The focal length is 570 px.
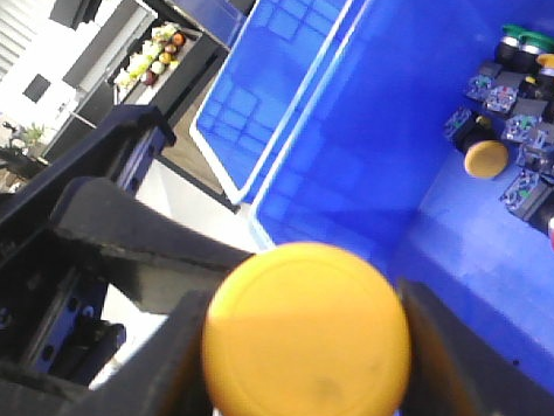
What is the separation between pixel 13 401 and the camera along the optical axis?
137 millimetres

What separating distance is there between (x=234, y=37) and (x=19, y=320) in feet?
2.77

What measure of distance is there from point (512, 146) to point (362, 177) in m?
0.14

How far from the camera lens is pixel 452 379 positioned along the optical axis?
83 mm

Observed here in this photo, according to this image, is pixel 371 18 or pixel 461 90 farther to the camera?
pixel 461 90

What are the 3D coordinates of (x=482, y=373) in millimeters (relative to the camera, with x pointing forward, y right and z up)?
(80, 28, -23)

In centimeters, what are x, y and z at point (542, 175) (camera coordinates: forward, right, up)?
(44.1, 20.6, 2.5)

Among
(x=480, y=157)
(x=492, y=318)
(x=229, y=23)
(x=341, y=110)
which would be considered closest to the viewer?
(x=492, y=318)

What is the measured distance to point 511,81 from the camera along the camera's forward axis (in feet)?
1.64

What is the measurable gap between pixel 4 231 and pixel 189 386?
9.6cm

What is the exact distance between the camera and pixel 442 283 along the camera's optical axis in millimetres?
520

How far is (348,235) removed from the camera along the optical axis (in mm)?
578

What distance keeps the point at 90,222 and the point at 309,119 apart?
385mm

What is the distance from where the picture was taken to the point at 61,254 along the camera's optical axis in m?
0.17

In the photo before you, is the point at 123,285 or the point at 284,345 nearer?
the point at 284,345

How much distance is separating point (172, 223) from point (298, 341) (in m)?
0.07

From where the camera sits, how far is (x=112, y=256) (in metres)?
0.16

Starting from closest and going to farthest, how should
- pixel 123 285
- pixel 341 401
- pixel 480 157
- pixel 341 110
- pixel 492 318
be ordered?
pixel 341 401, pixel 123 285, pixel 492 318, pixel 480 157, pixel 341 110

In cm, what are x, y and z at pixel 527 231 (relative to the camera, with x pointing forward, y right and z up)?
(46.1, 20.1, -1.9)

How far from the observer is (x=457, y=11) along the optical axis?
1.740 ft

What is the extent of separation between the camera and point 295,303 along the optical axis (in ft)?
0.33

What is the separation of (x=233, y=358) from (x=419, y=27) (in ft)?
1.61

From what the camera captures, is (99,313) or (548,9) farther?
(548,9)
